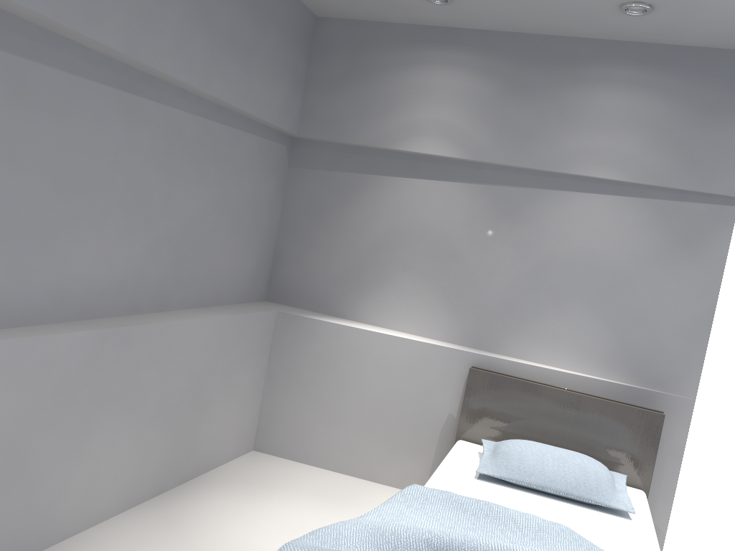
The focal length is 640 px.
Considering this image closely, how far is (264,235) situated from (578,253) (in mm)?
1919

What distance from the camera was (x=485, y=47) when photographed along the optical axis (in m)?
3.69

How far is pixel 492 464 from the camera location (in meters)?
3.06

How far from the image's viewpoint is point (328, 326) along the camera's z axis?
387cm

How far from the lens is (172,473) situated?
3.26 m

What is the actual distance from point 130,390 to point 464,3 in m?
2.55

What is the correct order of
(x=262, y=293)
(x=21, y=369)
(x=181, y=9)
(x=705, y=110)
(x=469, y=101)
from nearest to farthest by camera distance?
(x=21, y=369) < (x=181, y=9) < (x=705, y=110) < (x=469, y=101) < (x=262, y=293)

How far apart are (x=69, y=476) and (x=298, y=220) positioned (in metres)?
2.12

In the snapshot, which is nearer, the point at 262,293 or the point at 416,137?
the point at 416,137

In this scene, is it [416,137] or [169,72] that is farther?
[416,137]

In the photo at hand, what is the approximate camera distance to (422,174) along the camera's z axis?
391cm

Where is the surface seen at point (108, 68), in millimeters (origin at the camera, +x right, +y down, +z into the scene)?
(-1051, -841, 2585)

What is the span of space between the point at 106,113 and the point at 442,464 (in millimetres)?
2210

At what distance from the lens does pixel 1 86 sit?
7.07ft

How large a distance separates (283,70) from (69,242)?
1716 millimetres

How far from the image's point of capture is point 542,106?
3.61m

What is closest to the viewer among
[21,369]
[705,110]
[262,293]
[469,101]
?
[21,369]

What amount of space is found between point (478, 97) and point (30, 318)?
2.61 metres

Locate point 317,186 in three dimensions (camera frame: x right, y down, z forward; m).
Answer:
(-0.32, -0.58, 4.14)

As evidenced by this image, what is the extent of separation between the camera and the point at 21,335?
2.30m

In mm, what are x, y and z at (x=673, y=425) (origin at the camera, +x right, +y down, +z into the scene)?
(1665, 818, 3462)

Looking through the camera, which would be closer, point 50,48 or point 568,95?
point 50,48

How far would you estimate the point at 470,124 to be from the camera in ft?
12.2
